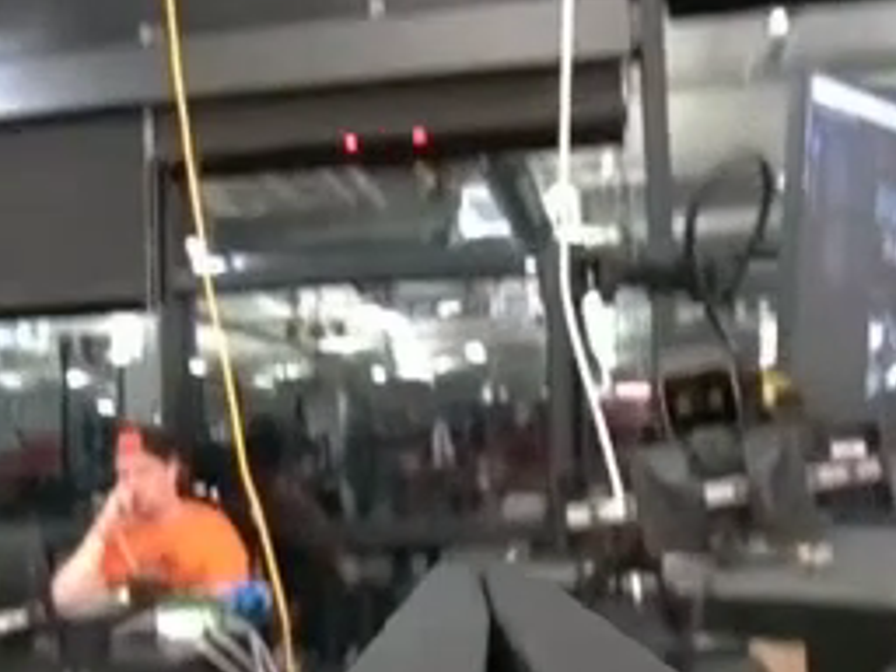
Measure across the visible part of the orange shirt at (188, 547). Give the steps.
True span: about 36.1 cm
Opposite edges: (106, 547), (243, 547)
Span in pixels = 243 - 106 = 137 px
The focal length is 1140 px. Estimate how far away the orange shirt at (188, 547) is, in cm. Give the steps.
Depth = focal length * true span / span in pixels = 1140 * 36.1 / 137 = 300.4 cm
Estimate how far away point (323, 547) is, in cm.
372.4
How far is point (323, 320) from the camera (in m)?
3.80
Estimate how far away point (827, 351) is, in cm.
108.3
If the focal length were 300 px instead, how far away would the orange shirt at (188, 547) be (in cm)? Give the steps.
Depth = focal length * true span / span in pixels = 300 * 36.1 / 137 = 79.1 cm
